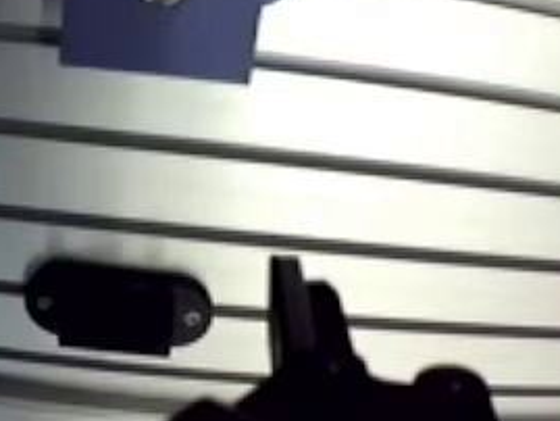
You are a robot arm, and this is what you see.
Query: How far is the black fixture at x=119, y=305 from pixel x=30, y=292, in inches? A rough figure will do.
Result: About 2 in.
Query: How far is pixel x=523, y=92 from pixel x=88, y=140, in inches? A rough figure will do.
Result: About 9 in.
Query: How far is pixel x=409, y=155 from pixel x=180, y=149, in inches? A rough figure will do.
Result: About 5 in.
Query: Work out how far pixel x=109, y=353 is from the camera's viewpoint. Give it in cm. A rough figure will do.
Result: About 46 cm.
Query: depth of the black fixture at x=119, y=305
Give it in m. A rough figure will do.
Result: About 0.43 m.
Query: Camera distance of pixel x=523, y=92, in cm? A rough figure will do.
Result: About 40 cm.
